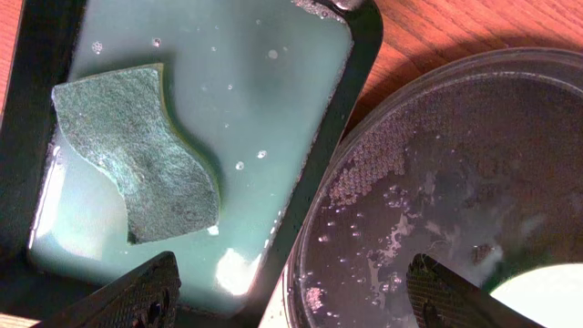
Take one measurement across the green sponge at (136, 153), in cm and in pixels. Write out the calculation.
Actual span ≈ 11.4 cm
Edge pixels: (99, 74), (176, 236)
Apparent span = √((176 - 99)² + (236 - 74)²) = 179 px
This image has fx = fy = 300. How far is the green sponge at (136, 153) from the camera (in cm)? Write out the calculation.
Depth = focal length · actual span / apparent span = 300 · 11.4 / 179 = 19.1 cm
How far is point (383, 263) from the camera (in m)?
0.257
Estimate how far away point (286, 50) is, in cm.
20.7
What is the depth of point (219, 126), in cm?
21.5
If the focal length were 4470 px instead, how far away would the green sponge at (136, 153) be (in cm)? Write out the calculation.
Depth = focal length · actual span / apparent span = 4470 · 11.4 / 179 = 284.7 cm
